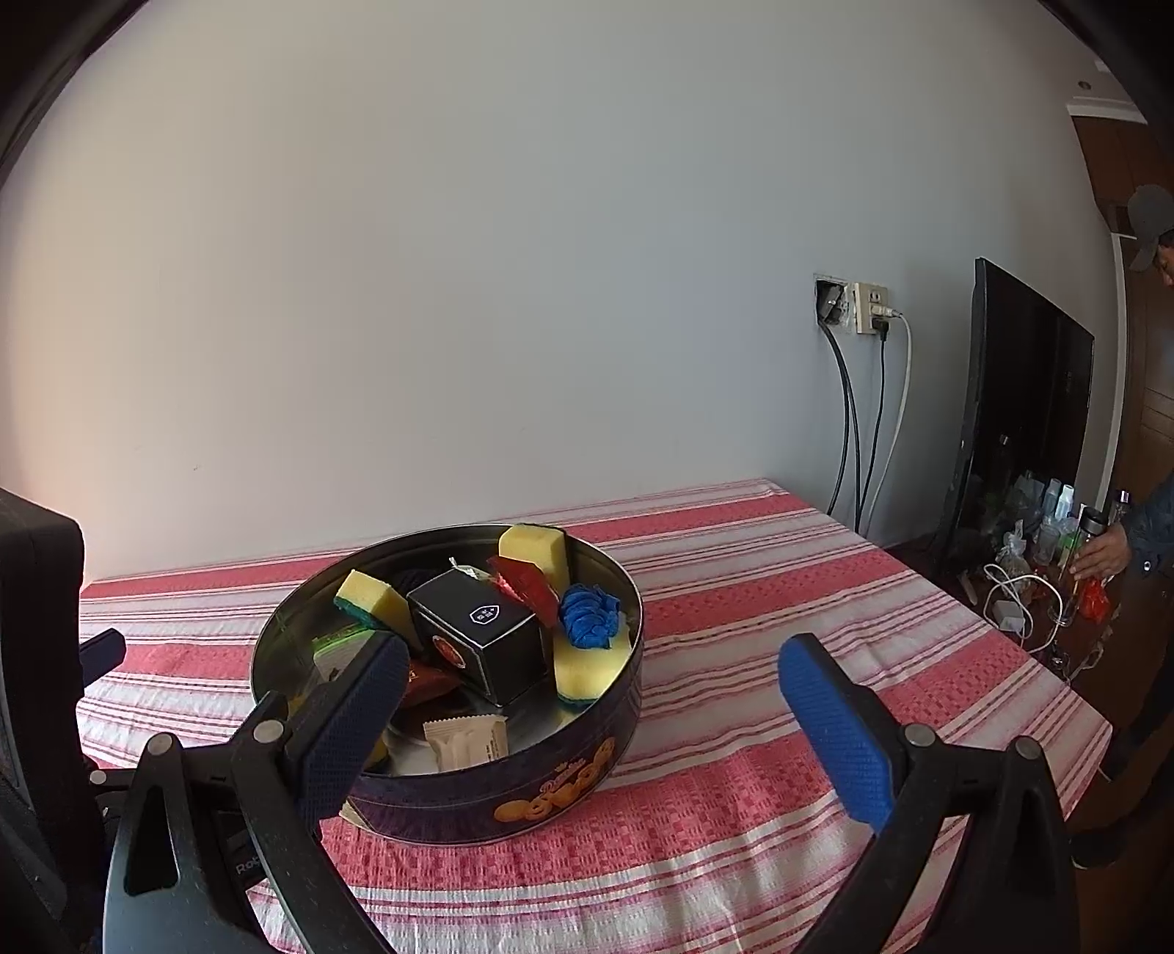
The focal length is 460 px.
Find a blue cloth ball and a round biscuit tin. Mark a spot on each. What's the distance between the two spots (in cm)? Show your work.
Blue cloth ball: at (587, 616), depth ~ 28.5 cm
Round biscuit tin: at (557, 792), depth ~ 19.9 cm
Difference in the image plane ~ 7.6 cm
Depth difference = 28.5 - 19.9 = 8.6 cm
Straight-line distance = sqrt(difference in the image plane**2 + depth difference**2) = sqrt(7.6**2 + 8.6**2) = 11.5 cm
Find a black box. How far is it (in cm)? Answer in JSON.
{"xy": [478, 630], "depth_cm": 27.3}
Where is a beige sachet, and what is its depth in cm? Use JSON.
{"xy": [469, 742], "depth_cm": 23.4}
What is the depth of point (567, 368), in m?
0.503
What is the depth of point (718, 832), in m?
0.188
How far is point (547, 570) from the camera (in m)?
0.337
